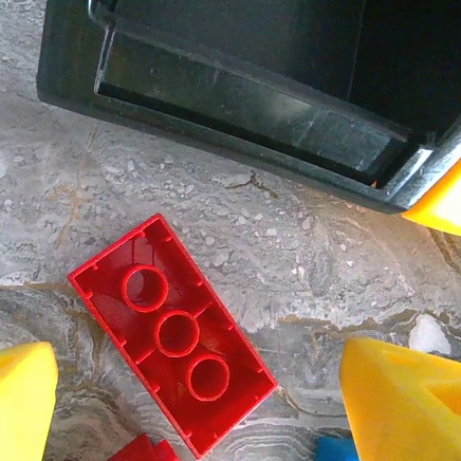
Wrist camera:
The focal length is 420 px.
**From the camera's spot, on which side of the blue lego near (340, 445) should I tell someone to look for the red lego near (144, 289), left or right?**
left

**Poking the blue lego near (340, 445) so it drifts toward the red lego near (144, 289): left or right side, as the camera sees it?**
right

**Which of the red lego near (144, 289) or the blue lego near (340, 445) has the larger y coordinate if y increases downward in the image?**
the blue lego

